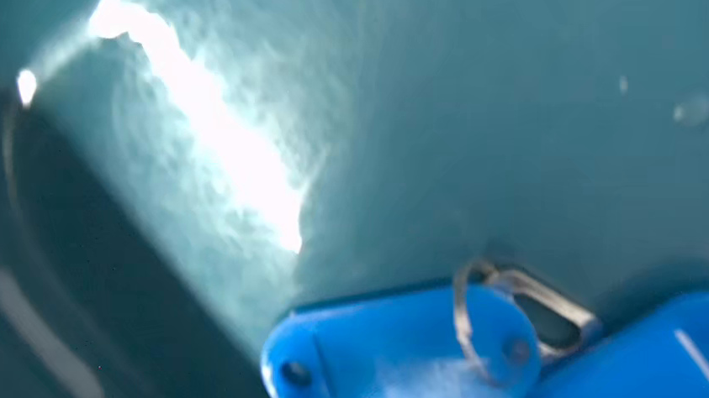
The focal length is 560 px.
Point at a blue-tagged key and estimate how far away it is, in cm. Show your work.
Pixel: (366, 362)
Edges: (265, 382), (536, 336)
Size in pixels = √((536 − 265)² + (382 − 336)²) = 275 px
Physical size ≈ 4.6 cm
Distance from the camera = focal length × physical size / size in pixels = 560 × 4.6 / 275 = 9.4 cm
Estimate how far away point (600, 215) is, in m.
0.090
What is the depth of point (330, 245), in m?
0.095
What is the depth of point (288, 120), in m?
0.089
